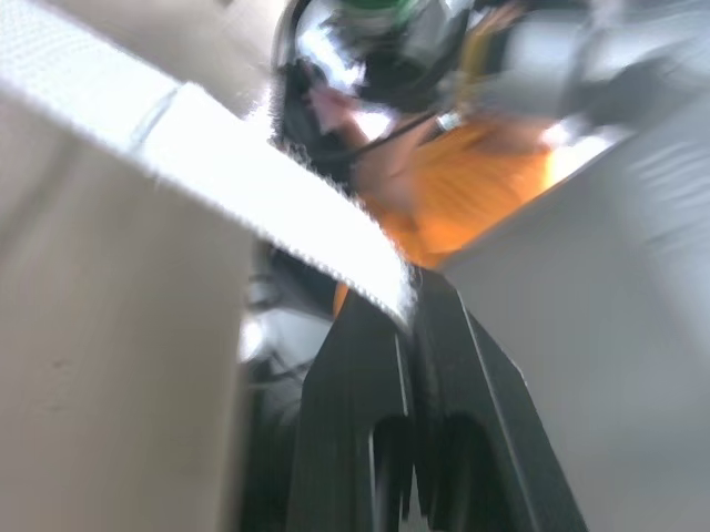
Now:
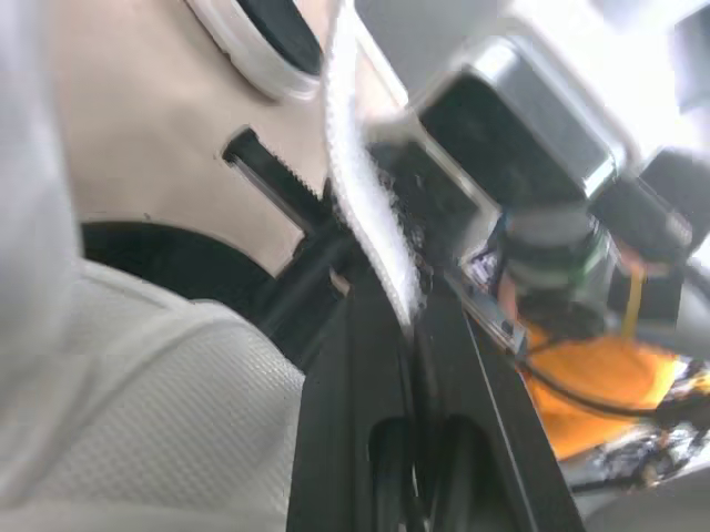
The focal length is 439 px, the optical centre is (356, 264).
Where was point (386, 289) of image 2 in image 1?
moved
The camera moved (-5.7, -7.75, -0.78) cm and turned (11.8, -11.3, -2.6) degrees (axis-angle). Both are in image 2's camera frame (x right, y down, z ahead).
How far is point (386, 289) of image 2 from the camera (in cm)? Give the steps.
Same point in image 1: it moved, so can't triangulate
Depth by eye ≈ 7.1 cm
